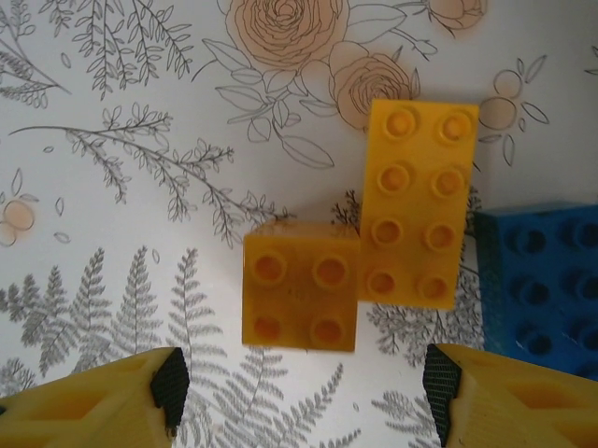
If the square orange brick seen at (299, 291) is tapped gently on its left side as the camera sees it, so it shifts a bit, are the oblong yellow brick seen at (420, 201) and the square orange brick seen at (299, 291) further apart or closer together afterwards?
Closer together.
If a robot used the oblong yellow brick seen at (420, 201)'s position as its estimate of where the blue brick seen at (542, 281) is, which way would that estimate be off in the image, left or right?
Left.
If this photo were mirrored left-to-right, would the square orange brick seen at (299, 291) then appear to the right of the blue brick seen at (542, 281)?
Yes.
